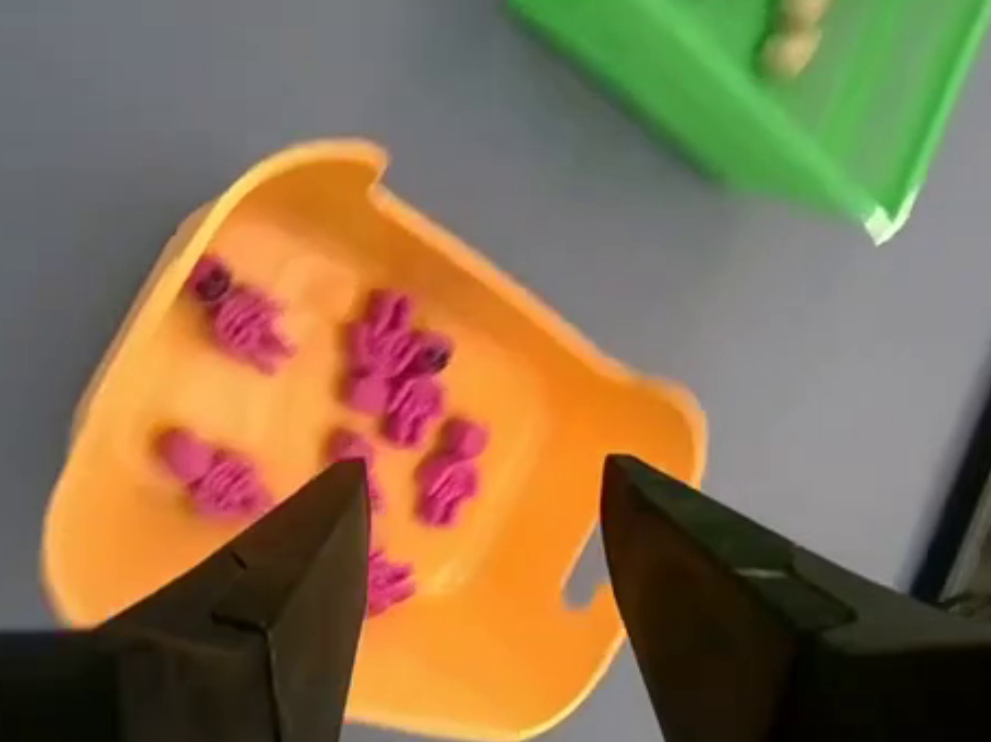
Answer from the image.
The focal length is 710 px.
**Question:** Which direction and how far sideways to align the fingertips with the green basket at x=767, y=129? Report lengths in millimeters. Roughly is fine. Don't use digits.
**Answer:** Right: eighty-three millimetres

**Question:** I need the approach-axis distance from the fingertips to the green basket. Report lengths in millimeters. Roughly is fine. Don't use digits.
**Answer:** One hundred four millimetres

